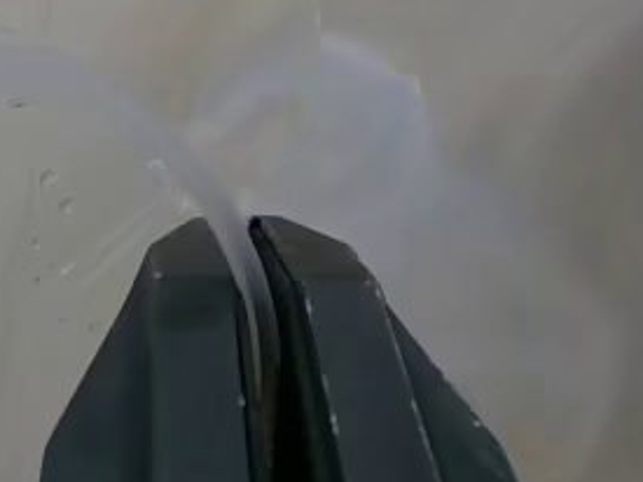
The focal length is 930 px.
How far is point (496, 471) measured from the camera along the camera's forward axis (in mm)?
67

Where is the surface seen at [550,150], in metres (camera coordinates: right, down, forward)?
(0.064, -0.026, 0.272)

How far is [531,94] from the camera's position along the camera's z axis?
0.932 feet

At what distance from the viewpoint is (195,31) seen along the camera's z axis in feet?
1.193

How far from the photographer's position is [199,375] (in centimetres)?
6.7

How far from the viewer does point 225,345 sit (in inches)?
2.73

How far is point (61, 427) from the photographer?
65 mm

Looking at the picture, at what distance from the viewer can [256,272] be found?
0.085 m

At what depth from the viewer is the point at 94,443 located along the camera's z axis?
0.064 metres

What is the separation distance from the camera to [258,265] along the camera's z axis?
0.086 m
